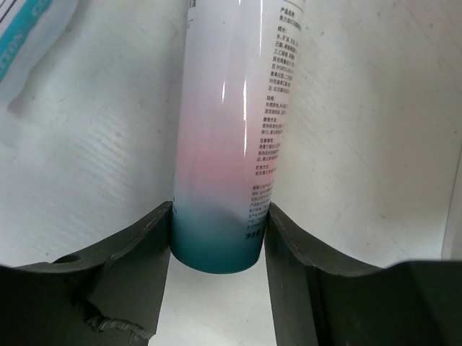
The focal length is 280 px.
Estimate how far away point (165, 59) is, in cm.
13.1
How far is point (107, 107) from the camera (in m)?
0.13
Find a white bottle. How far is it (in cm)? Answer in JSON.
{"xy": [231, 130], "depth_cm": 10.6}
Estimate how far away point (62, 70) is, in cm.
12.5
